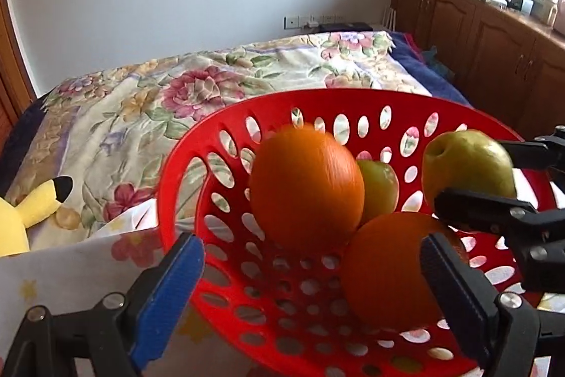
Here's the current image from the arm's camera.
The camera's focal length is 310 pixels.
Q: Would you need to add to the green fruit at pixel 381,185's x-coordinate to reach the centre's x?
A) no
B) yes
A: A) no
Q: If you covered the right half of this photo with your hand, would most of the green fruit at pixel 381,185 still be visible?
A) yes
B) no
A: B) no
